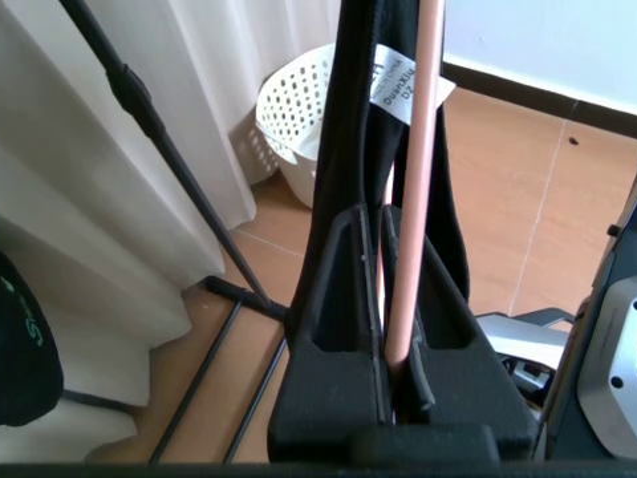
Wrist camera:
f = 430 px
1. Looking at this photo, what's the depth of the surface at (491, 113)?
a. 89 cm b. 144 cm
b.
2. Looking at this photo, what's the depth of the surface at (154, 132)?
a. 26 cm b. 53 cm
b.
3. Looking at this photo, what's the depth of the surface at (198, 170)?
a. 104 cm b. 181 cm
a.
4. Looking at this photo, what's the depth of the surface at (106, 321)?
a. 24 cm b. 59 cm c. 94 cm d. 38 cm
c.
5. Looking at this photo, what's the depth of the surface at (527, 76)?
a. 133 cm b. 73 cm
a.
